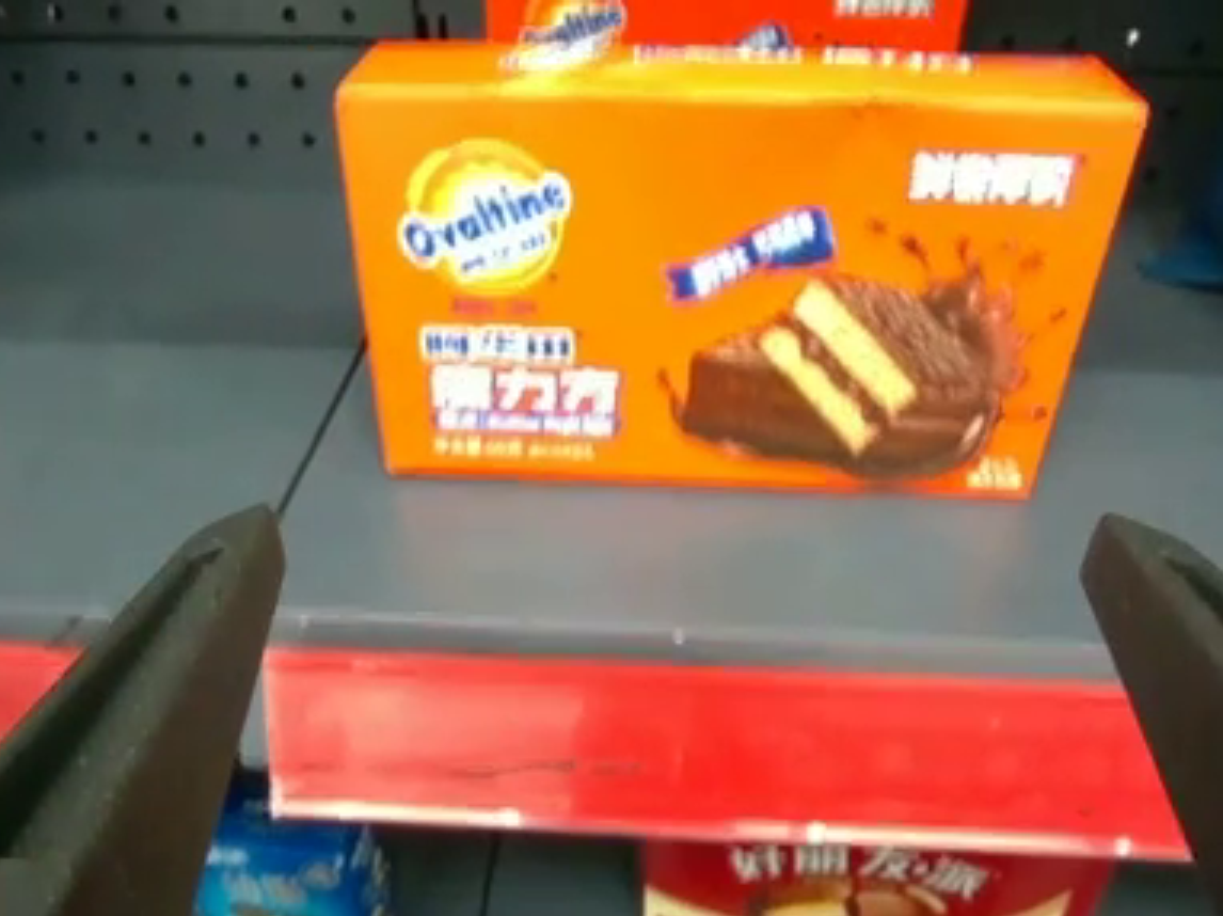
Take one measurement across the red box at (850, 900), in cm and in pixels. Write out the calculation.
True span ~ 28.1 cm
Endpoints: (645, 889), (1090, 914)
Apparent span = sqrt((1090 - 645)**2 + (914 - 889)**2) = 446 px
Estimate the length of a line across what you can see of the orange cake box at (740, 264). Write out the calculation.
True span ~ 20.9 cm
Endpoints: (353, 249), (1092, 279)
Apparent span = sqrt((1092 - 353)**2 + (279 - 249)**2) = 740 px
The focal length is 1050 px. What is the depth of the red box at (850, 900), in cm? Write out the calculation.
Depth = focal length * true span / apparent span = 1050 * 28.1 / 446 = 66.2 cm
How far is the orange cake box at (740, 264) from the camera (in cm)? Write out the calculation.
Depth = focal length * true span / apparent span = 1050 * 20.9 / 740 = 29.7 cm
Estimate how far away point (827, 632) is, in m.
0.28
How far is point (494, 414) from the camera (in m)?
0.33
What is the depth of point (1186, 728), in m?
0.10
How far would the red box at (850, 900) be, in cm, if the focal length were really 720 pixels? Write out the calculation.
Depth = focal length * true span / apparent span = 720 * 28.1 / 446 = 45.4 cm
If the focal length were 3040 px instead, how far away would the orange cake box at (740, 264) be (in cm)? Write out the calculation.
Depth = focal length * true span / apparent span = 3040 * 20.9 / 740 = 85.9 cm
